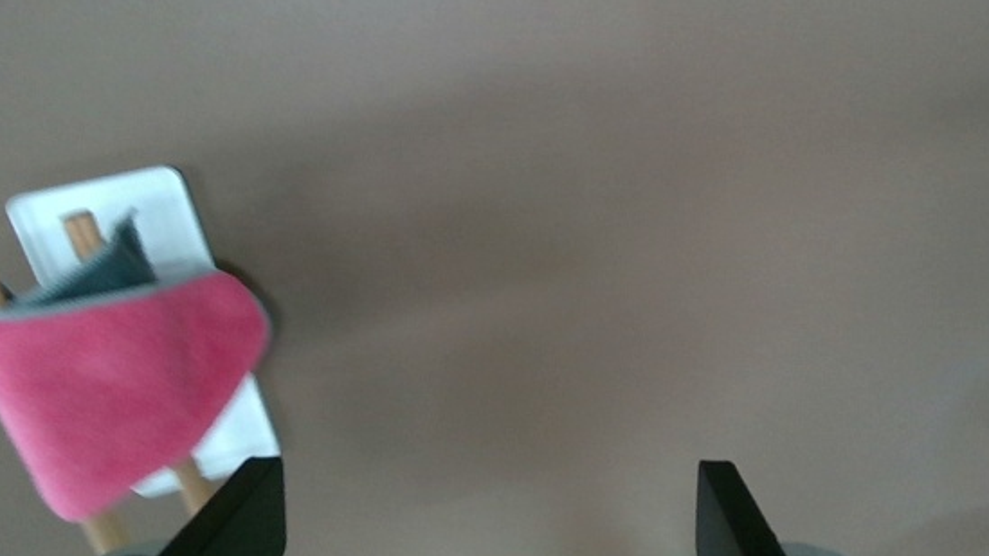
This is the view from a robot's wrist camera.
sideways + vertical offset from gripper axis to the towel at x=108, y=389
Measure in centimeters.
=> 23.3 left, then 6.2 down
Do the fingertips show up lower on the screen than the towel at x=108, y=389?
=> yes
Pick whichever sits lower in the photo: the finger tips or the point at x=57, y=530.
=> the point at x=57, y=530
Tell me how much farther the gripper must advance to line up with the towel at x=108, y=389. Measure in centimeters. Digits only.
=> 22.3
